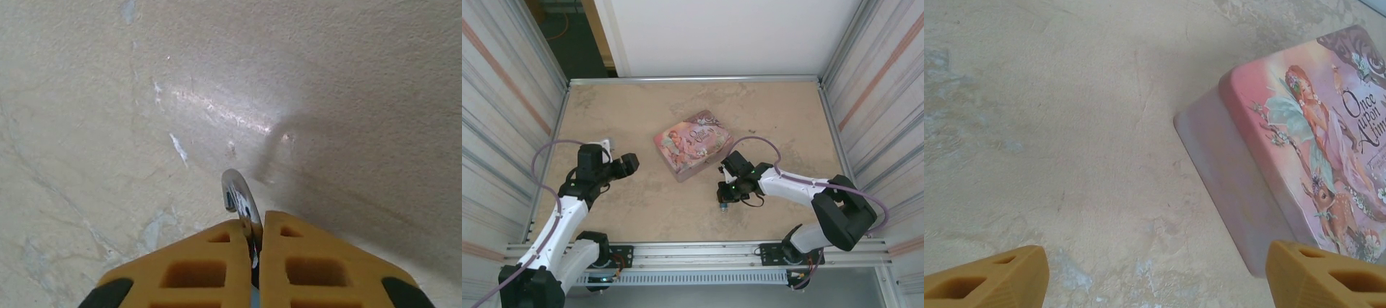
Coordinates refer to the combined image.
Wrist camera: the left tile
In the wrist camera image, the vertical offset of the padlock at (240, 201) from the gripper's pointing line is 0.4 in up.
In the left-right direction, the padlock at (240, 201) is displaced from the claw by 0.2 in to the left.
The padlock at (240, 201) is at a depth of 3.6 in.
